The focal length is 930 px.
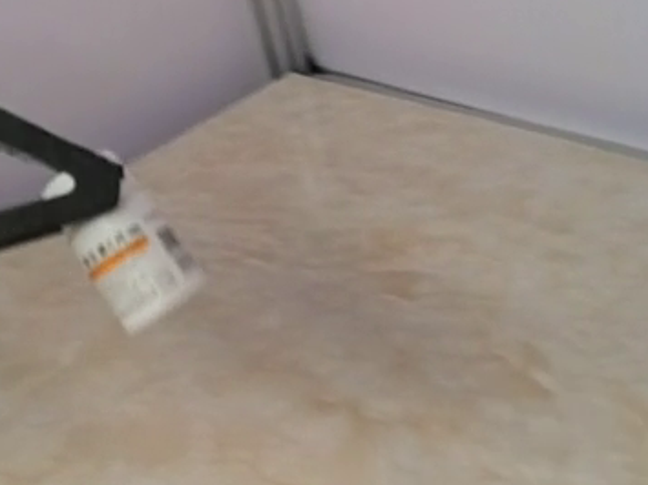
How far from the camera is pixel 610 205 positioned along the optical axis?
593 mm

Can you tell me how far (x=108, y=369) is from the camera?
1.856 feet

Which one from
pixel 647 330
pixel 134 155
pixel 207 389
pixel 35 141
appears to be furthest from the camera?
pixel 134 155

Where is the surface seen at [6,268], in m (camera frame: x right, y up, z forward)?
(-0.247, -0.022, 0.699)

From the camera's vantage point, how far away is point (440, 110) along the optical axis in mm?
760

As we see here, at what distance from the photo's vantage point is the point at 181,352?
565mm

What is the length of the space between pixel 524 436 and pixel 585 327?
0.283 feet

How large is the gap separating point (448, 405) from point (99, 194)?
0.250 metres

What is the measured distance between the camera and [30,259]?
2.308 ft

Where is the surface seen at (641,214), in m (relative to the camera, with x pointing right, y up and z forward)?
(0.201, 0.017, 0.578)

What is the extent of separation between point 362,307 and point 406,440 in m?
0.117

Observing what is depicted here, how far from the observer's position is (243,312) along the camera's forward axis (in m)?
0.586

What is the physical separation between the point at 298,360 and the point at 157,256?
0.796 ft

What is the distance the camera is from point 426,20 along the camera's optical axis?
782mm

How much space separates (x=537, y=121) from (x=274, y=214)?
0.232 meters

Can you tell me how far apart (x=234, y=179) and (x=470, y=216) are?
0.209 meters

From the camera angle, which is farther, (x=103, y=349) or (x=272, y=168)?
(x=272, y=168)

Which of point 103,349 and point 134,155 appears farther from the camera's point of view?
point 134,155

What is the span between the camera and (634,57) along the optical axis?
2.098 feet

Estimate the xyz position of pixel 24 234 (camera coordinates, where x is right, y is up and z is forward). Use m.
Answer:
(-0.096, 0.002, 0.290)

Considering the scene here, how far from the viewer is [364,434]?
0.474 meters

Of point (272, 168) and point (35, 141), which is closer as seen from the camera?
point (35, 141)

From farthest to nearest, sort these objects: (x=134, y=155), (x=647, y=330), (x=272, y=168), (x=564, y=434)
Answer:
(x=134, y=155) → (x=272, y=168) → (x=647, y=330) → (x=564, y=434)
